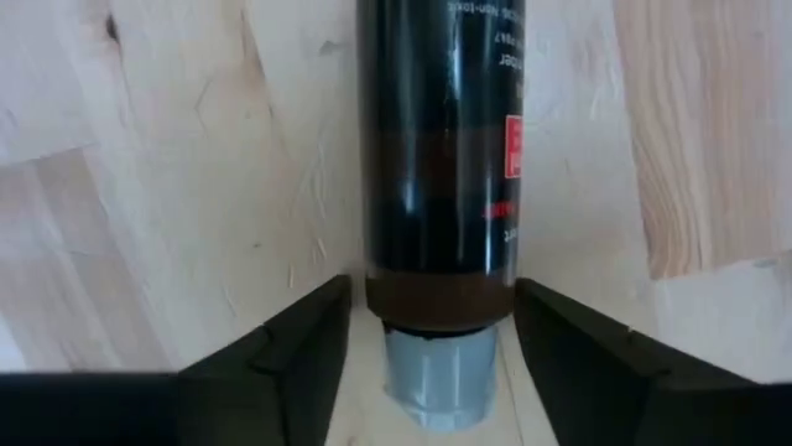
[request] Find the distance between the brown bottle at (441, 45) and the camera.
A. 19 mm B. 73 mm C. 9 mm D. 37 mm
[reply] B. 73 mm
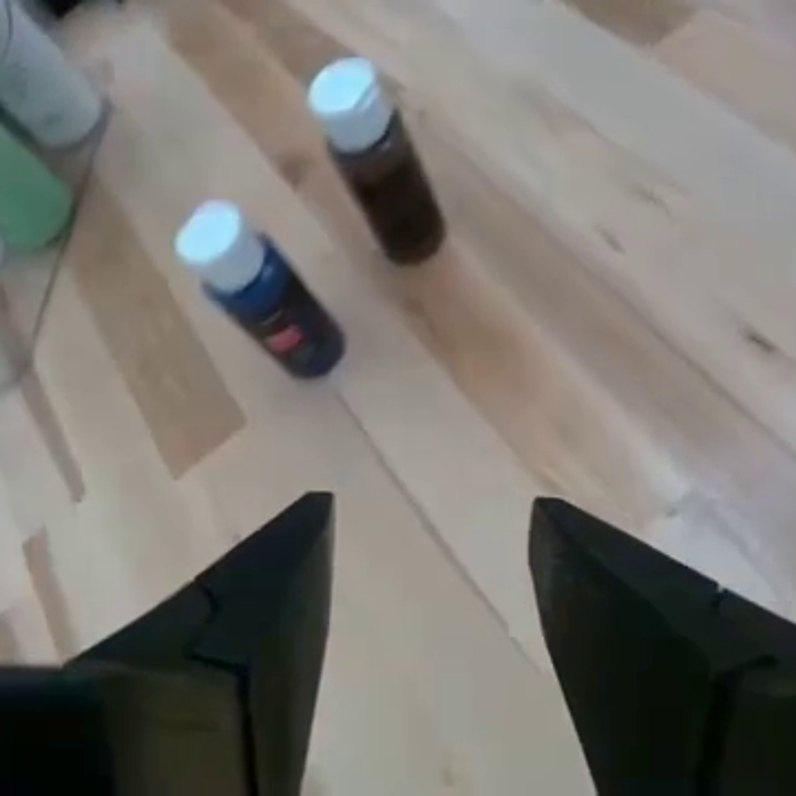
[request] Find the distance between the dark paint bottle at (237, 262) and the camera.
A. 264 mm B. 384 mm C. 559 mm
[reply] A. 264 mm
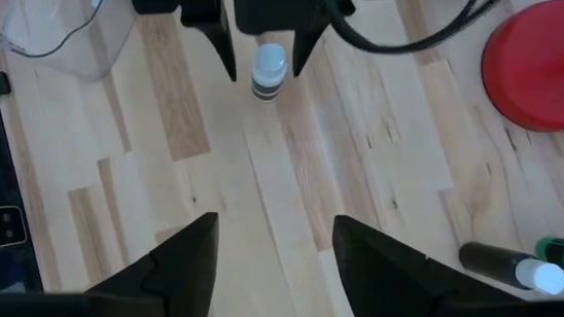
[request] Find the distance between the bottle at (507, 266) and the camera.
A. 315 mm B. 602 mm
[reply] A. 315 mm
